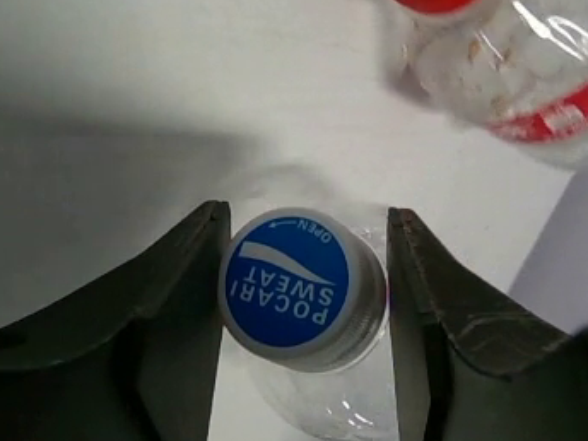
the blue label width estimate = 0.9 inches.
